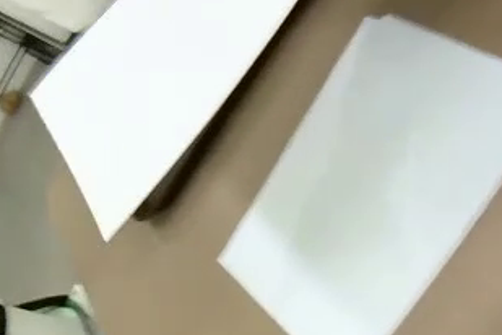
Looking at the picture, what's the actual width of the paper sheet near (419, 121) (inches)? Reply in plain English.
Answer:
The width across the paper sheet near (419, 121) works out to 12 inches.
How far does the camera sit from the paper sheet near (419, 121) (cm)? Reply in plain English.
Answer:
The distance from the camera to the paper sheet near (419, 121) is 48 centimetres.
